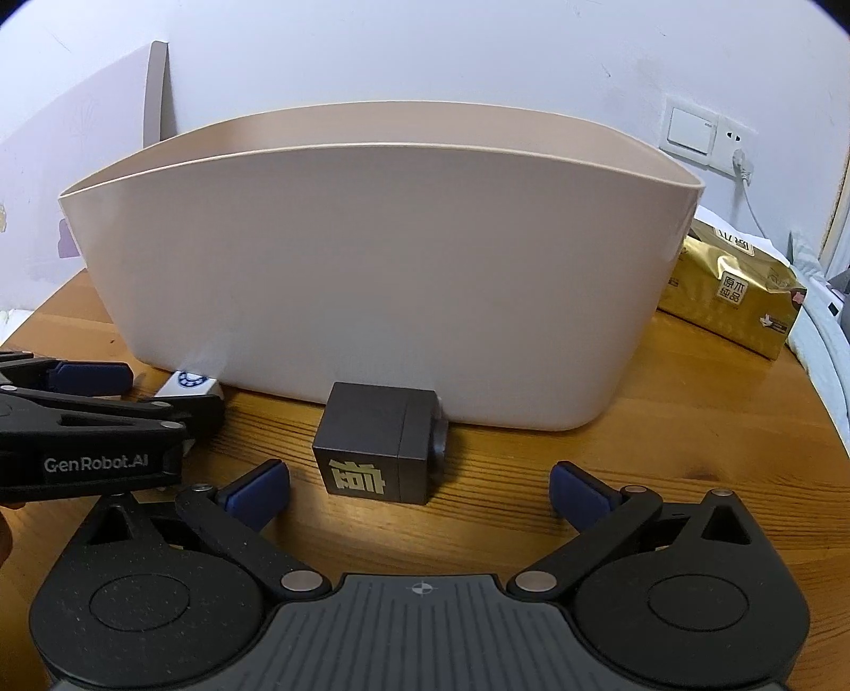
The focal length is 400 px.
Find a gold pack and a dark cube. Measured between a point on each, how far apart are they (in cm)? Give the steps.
Gold pack: at (744, 297), depth ≈ 20.4 cm
Dark cube: at (380, 452), depth ≈ 12.9 cm
Gap in the image plane ≈ 25.0 cm
Depth gap = 20.4 - 12.9 = 7.5 cm
Total distance = √(gap in the image plane² + depth gap²) = √(25.0² + 7.5²) = 26.1 cm
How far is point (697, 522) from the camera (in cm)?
6.7
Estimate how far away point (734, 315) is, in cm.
21.6
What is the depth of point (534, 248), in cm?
10.2
